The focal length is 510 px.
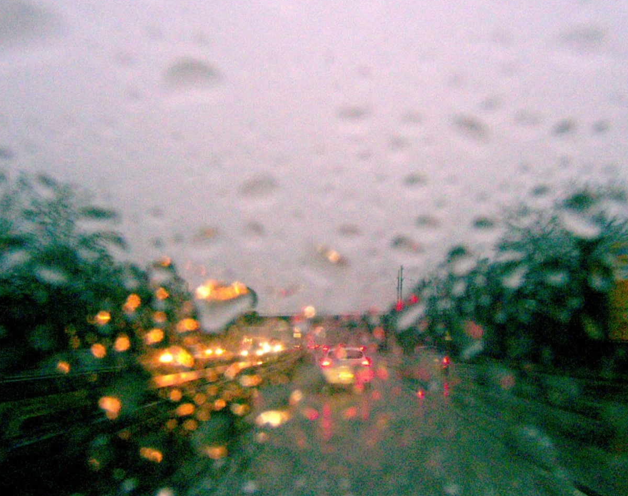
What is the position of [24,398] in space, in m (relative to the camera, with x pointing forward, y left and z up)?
(4.55, 2.60, -1.34)

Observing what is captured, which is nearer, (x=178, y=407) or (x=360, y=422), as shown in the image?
(x=178, y=407)

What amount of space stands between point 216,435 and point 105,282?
43655mm

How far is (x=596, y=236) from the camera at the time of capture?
21397mm

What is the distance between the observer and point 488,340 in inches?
1877

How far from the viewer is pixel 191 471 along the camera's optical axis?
5.81 metres

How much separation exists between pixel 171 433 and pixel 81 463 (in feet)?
7.76

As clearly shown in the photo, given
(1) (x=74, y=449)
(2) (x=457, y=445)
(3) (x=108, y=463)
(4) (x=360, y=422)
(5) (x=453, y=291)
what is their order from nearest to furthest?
(1) (x=74, y=449) → (3) (x=108, y=463) → (2) (x=457, y=445) → (4) (x=360, y=422) → (5) (x=453, y=291)

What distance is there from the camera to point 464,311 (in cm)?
4871

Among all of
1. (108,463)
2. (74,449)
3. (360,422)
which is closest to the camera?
(74,449)

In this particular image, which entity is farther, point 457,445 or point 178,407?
point 178,407

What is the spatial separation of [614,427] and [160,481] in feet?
68.9

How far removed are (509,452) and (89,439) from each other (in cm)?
543

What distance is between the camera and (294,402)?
159 ft

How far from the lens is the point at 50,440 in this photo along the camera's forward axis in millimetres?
4492

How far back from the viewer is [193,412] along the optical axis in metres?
10.6

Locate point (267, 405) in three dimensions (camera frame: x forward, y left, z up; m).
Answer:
(12.23, 1.17, -3.86)

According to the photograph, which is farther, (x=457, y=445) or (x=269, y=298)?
(x=269, y=298)

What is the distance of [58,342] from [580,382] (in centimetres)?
3567

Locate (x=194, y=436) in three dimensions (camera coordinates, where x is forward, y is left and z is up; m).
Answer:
(7.76, 1.90, -2.94)

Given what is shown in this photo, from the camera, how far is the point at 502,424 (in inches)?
347

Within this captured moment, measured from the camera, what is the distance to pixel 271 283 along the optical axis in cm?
5041

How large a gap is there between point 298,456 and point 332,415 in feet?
31.0
